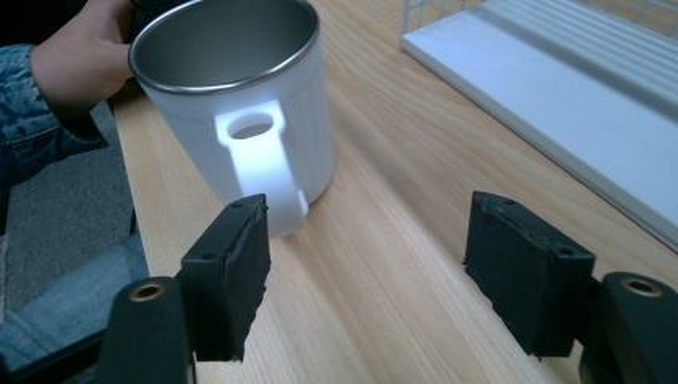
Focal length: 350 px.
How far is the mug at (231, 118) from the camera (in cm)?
16.1
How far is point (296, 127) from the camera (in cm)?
16.1
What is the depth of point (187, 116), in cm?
14.2
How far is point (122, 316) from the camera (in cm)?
5.7
